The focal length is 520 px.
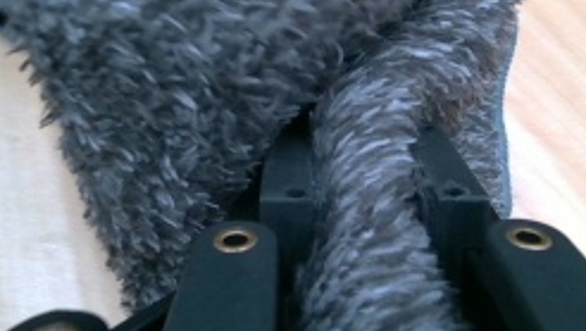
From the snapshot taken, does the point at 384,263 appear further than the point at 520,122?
No

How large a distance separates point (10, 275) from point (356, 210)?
0.131 metres

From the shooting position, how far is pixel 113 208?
94mm

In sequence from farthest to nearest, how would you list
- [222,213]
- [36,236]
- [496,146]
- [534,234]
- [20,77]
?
[20,77]
[36,236]
[496,146]
[222,213]
[534,234]

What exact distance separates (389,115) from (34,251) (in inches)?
5.19

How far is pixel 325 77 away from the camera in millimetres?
93

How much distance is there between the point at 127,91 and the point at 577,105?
0.660ft

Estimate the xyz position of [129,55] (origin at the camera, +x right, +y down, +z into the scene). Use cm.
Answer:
(-2.6, -1.8, 8.3)

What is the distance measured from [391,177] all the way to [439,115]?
0.022 metres

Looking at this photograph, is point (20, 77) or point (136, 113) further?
point (20, 77)

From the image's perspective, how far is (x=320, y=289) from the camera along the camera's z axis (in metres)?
0.077

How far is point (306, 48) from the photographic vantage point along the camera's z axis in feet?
0.288

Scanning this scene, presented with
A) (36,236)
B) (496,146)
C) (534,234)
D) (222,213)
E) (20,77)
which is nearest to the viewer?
(534,234)

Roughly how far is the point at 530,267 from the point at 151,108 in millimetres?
62

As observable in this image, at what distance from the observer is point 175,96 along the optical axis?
0.282 ft

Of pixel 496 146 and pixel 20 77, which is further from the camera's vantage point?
pixel 20 77

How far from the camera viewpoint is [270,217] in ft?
0.261

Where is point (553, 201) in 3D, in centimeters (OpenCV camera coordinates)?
(9.9, 1.3, 19.5)

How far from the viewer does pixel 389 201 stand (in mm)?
81

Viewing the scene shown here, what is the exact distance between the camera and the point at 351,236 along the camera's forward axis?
3.11 inches

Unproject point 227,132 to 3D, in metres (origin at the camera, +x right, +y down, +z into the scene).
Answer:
(-0.011, -0.006, 0.090)

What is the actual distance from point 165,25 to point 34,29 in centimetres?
2.2

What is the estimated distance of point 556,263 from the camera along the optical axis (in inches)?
2.56
